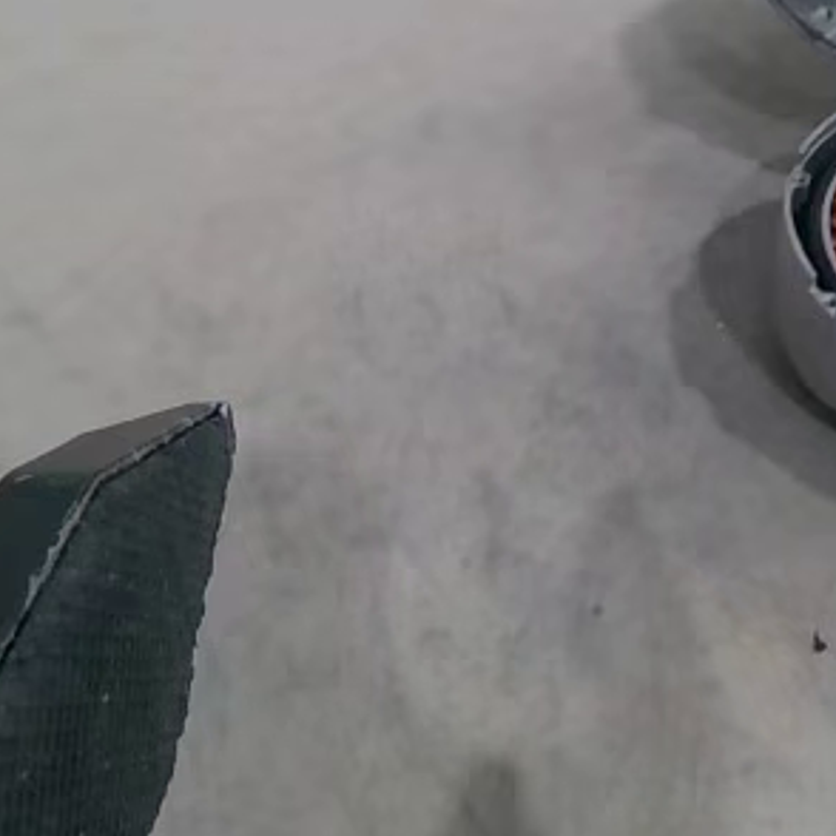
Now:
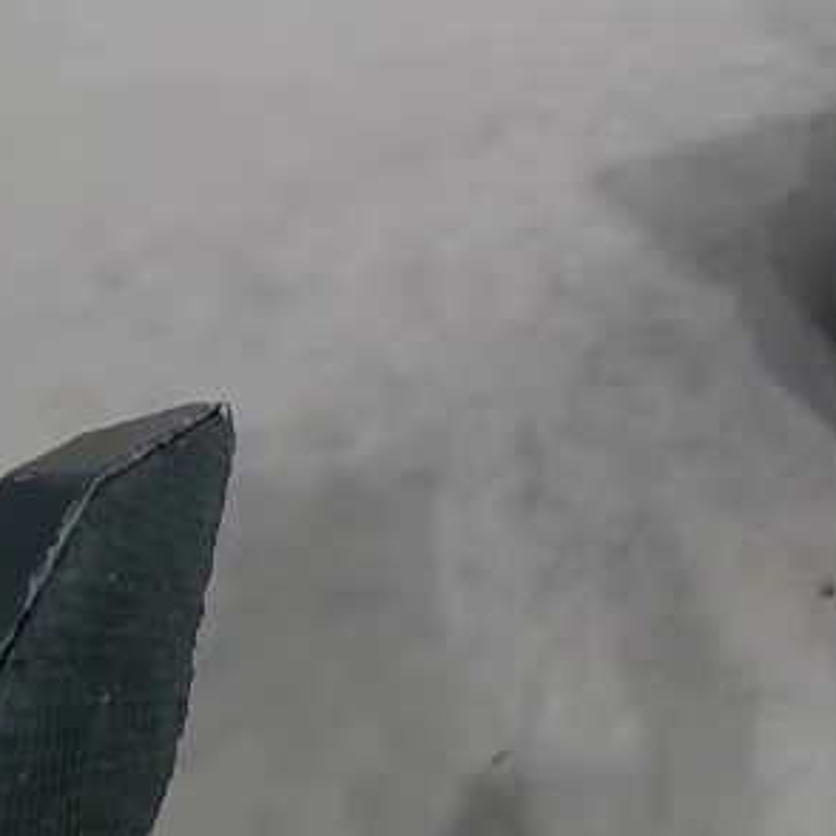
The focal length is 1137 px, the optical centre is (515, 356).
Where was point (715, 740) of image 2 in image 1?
[708, 819]
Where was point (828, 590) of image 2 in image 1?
[818, 643]
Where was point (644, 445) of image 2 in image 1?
[612, 487]
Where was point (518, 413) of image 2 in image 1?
[475, 456]
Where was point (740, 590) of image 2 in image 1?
[725, 647]
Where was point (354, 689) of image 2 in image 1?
[309, 779]
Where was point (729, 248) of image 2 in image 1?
[690, 266]
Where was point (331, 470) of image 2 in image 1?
[272, 526]
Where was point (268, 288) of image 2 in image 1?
[194, 320]
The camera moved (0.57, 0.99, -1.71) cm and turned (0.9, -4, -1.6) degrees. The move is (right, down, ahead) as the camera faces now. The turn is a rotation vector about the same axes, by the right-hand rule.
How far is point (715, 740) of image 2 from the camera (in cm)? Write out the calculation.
Same point in image 1: (708, 819)
Lens distortion: small
With the camera's turn undone = (708, 819) rotated by (-0.9, 4, 1.6) degrees = (779, 853)
Disparity in y = 853 − 740 = 113 px
Pixels from centre = 853 − 356 = 497 px
Depth = (focal length × move down − pixels from centre × move ahead) / disparity = (1137 × 0.99 − 497 × (-1.71)) / 113 = (1125.63 − (-849.87)) / 113 = 1975.5 / 113 = 17.5 cm
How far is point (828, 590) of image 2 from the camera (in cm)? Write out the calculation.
Same point in image 1: (818, 643)
Lens distortion: small
With the camera's turn undone = (818, 643) rotated by (-0.9, 4, 1.6) degrees = (898, 678)
Disparity in y = 678 − 590 = 88 px
Pixels from centre = 678 − 356 = 322 px
Depth = (focal length × move down − pixels from centre × move ahead) / disparity = (1137 × 0.99 − 322 × (-1.71)) / 88 = (1125.63 − (-550.62)) / 88 = 1676.25 / 88 = 19.0 cm
